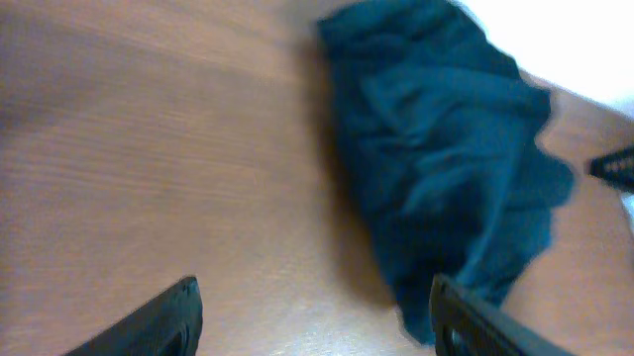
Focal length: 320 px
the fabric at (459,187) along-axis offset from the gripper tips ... 15.5 centimeters.
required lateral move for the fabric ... Right.
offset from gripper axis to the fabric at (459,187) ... Right by 11.2 centimeters, then down by 4.6 centimeters.
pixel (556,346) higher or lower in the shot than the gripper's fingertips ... Lower.
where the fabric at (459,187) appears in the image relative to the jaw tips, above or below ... Above.
